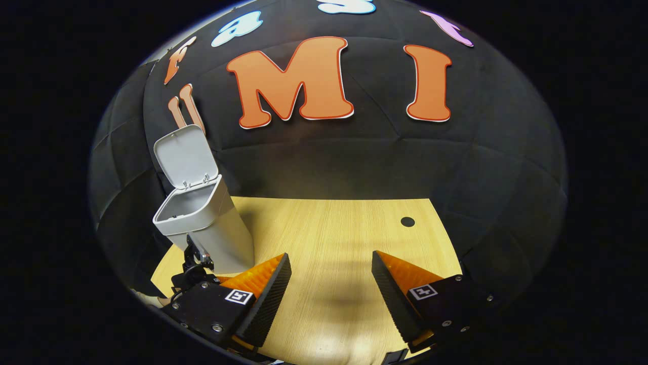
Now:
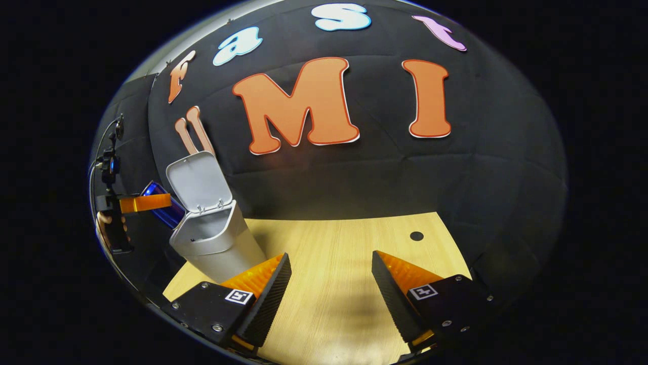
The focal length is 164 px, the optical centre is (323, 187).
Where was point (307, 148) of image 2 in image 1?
[298, 123]
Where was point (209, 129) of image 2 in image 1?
[201, 106]
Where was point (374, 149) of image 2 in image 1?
[368, 127]
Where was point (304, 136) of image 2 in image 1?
[296, 110]
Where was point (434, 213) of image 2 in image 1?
[427, 199]
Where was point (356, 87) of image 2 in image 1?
[353, 66]
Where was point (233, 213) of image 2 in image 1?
[217, 187]
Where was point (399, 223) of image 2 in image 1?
[390, 207]
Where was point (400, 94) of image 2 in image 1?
[399, 75]
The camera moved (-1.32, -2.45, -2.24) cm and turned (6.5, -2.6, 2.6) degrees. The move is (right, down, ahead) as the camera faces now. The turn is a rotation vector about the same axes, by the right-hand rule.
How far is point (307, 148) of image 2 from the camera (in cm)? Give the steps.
In image 1: (298, 123)
Lens distortion: too large to triangulate
Depth by eye ≈ 54.6 cm
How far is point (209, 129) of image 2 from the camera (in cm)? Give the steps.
In image 1: (201, 106)
Lens distortion: too large to triangulate
Depth by eye ≈ 50.6 cm
